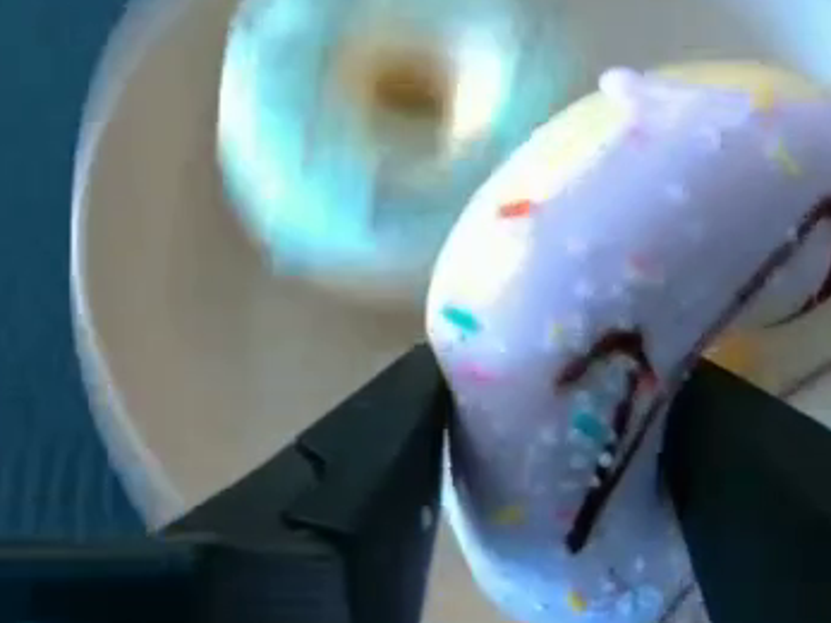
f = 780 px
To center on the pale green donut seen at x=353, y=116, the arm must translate left.
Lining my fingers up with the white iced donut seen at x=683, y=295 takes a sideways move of 0.010 m to the right.
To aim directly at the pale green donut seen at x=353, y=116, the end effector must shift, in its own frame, up.
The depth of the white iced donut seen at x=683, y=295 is 0.085 m.
